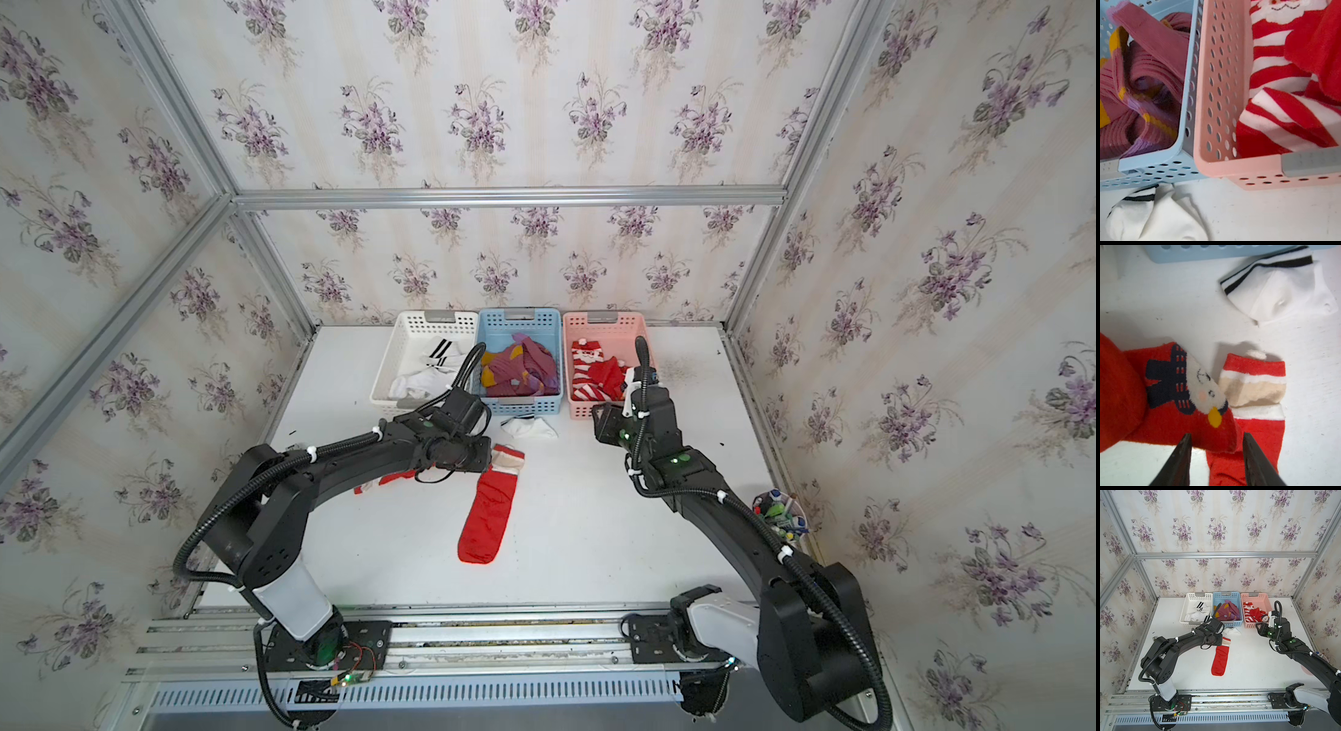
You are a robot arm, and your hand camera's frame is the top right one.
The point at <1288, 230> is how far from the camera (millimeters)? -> approximately 255 mm
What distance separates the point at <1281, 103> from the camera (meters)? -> approximately 0.248 m
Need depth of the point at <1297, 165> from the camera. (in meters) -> approximately 0.189 m
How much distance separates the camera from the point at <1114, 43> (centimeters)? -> approximately 32.8 cm
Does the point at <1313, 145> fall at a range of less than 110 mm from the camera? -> no
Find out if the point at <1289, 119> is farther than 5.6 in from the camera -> yes
